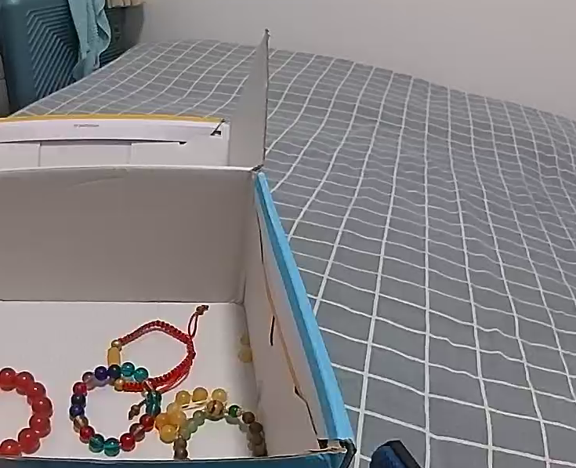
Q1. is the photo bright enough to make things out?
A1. yes, it's evenly lit and things are easy to make out, though it's a bit soft.

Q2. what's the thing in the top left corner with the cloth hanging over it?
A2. it looks like a teal suitcase with a ridged surface.

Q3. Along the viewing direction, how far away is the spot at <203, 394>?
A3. Around 11.6 in

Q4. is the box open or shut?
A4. it's open, so you can see right inside it.

